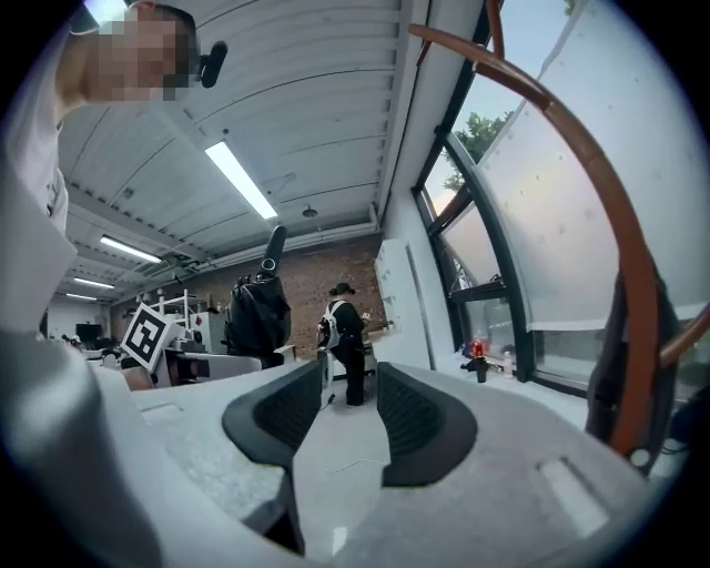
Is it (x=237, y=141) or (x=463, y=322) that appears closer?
(x=237, y=141)

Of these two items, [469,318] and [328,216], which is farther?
[328,216]

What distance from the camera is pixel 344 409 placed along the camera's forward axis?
1.685 metres

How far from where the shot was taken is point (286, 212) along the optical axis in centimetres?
253.8

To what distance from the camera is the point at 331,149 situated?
158.5 cm

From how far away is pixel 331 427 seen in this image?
1377 mm

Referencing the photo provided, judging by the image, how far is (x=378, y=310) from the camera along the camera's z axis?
2.882 metres

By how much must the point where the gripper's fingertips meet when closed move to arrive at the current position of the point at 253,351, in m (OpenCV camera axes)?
(-0.109, 0.033, 0.068)

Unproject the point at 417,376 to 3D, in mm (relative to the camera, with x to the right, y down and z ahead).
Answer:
(33, 49, 74)

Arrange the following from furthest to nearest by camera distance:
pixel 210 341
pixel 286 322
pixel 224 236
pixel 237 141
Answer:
pixel 224 236, pixel 210 341, pixel 237 141, pixel 286 322

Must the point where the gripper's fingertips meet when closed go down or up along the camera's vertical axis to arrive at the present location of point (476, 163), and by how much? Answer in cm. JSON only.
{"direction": "up", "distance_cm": 95.7}

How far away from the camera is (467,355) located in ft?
4.631

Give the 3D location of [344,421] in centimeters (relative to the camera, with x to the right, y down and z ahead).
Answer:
(-7.3, 150.2, 146.2)

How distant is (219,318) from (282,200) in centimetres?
239.3

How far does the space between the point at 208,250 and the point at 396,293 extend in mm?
3749

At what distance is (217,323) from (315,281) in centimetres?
199.4

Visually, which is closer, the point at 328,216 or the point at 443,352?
the point at 443,352

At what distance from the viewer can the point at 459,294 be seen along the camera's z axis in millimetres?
1512

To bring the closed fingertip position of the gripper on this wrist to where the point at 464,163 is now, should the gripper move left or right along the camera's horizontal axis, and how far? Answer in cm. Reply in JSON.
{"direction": "right", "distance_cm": 88.8}

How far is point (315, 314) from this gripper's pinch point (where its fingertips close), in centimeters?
295.5

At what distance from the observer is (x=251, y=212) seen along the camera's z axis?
2.281 meters

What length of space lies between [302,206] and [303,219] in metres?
0.340

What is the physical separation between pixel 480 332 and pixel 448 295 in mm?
513

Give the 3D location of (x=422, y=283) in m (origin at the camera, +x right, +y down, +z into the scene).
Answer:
(0.785, 0.050, 1.781)

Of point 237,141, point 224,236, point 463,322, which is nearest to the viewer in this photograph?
point 237,141

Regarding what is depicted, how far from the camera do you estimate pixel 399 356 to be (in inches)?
64.74

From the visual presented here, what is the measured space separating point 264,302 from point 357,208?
9.660 feet
